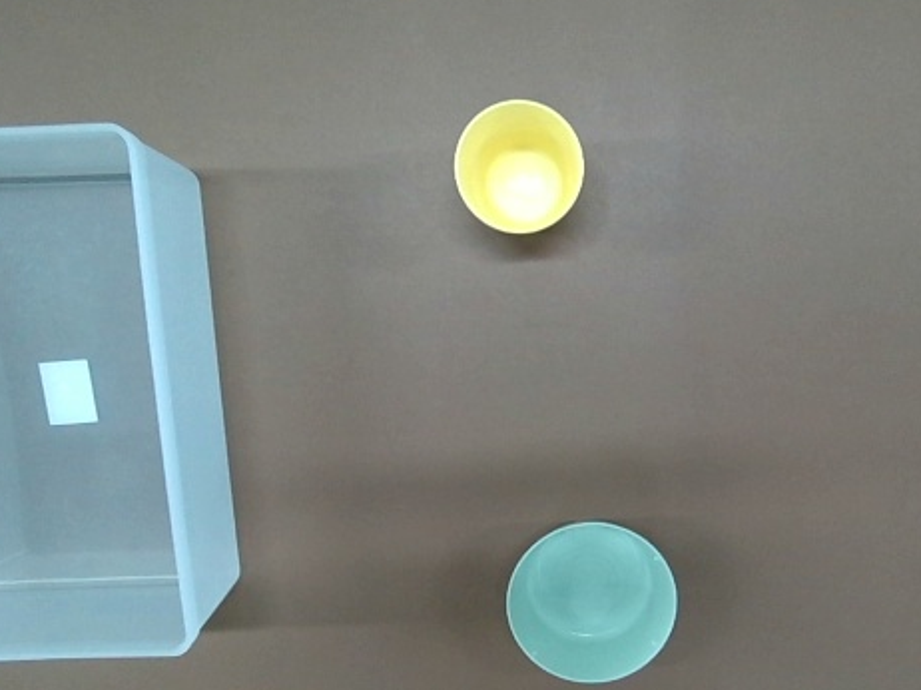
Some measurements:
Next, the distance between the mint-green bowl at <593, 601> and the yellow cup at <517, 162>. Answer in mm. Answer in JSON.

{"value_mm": 327}

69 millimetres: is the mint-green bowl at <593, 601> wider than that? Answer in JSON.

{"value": true}

